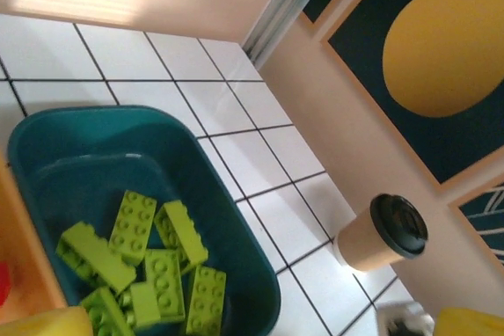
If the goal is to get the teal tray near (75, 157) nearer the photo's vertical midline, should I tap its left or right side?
left
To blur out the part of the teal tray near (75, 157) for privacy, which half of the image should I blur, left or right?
left
